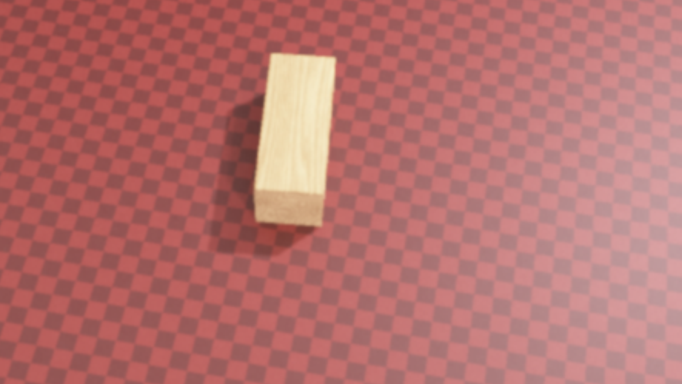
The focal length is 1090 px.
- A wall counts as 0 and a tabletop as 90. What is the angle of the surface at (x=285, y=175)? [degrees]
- 90 degrees
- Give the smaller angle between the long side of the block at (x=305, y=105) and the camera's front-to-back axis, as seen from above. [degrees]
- 0 degrees
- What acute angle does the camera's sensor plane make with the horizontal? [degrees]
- 32 degrees
